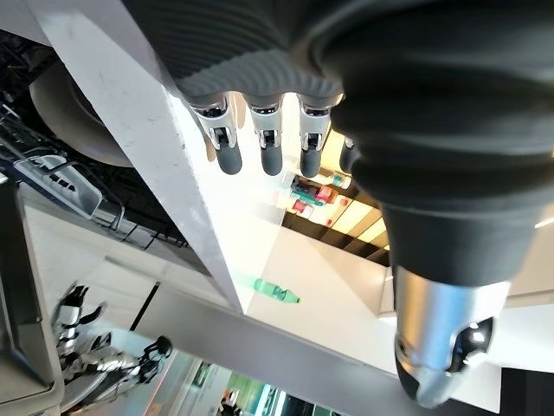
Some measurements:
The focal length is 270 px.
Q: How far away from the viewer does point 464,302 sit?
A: ~7.9 cm
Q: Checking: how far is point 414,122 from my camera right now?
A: ~5.6 cm
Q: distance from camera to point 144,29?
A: ~7.9 cm
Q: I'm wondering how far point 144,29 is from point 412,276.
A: ~10.8 cm
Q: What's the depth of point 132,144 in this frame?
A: ~16.1 cm
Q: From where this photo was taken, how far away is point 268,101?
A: ~11.6 cm
